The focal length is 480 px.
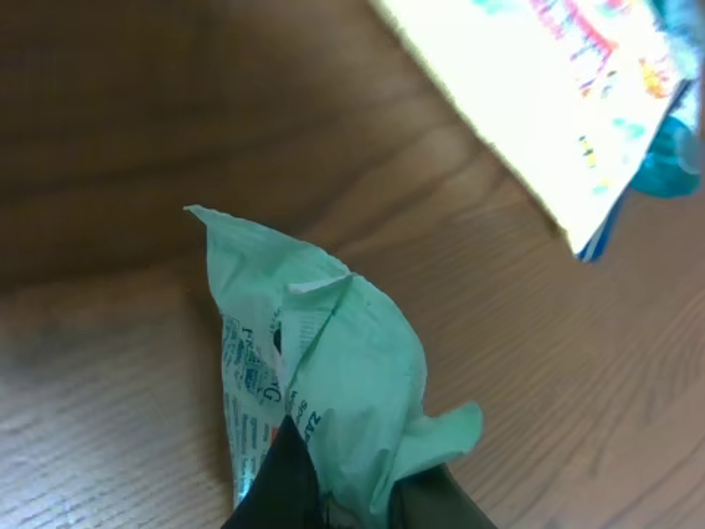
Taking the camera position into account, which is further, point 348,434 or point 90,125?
point 90,125

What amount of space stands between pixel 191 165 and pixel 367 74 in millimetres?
95

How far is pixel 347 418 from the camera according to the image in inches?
2.91

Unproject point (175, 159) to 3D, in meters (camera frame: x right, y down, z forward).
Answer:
(-0.062, -0.037, 0.165)

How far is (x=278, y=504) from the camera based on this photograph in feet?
0.20

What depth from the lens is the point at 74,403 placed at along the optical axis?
5.66 inches

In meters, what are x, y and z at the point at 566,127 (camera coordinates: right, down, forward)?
(0.105, -0.068, 0.237)

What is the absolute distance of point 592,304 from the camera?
0.31 m

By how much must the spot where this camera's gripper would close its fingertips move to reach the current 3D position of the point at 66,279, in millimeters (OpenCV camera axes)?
(-85, -30, 50)

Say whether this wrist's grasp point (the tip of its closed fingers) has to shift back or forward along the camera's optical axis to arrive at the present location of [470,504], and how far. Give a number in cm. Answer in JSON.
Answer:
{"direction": "back", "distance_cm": 3.5}

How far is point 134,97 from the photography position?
0.519ft

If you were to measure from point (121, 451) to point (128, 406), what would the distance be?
0.047 feet

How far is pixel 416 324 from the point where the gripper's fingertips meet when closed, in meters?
0.14

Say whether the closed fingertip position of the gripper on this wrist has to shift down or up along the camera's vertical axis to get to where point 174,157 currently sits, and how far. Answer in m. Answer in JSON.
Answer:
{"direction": "up", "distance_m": 0.072}

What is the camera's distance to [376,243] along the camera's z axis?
21.5 centimetres

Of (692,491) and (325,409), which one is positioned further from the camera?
(692,491)

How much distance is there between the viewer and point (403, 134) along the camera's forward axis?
0.23 m

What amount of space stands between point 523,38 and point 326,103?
3.93 inches

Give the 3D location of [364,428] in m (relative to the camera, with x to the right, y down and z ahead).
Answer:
(0.002, 0.025, 0.074)

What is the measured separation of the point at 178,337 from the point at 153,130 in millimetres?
72

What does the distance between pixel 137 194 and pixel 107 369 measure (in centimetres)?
5.8

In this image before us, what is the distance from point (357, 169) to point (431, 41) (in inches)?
2.79

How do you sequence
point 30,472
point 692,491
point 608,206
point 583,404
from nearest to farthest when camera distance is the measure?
point 30,472, point 608,206, point 583,404, point 692,491

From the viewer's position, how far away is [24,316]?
0.451ft

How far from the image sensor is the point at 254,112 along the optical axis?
0.18 m

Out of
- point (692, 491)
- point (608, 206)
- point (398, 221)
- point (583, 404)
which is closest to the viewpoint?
point (398, 221)

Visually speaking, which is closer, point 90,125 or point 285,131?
point 90,125
